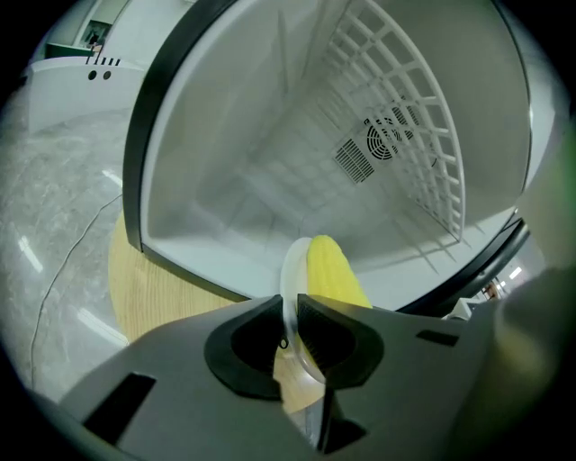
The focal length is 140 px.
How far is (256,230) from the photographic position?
194 millimetres

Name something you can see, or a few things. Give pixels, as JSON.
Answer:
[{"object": "plate", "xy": [291, 269]}, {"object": "fridge", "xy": [225, 152]}]

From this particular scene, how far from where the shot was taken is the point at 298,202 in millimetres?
290

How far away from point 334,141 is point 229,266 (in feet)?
0.856

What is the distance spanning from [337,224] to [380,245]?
0.116 m

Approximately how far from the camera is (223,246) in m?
0.142

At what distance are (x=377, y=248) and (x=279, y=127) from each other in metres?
0.332

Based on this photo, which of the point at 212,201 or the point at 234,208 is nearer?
the point at 212,201

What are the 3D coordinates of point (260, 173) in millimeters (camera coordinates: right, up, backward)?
(-55, 111, -249)

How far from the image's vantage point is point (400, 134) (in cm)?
18.9

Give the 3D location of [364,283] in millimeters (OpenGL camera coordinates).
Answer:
(175, -122, -278)

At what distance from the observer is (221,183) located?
18.0 cm

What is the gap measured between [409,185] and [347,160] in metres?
0.172

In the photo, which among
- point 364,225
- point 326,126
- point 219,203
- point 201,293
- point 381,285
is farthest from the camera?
point 364,225

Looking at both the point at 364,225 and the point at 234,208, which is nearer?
the point at 234,208

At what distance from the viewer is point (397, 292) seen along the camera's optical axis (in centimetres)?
21.0

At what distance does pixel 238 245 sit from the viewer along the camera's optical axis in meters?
0.157

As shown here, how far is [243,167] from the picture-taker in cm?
23.6
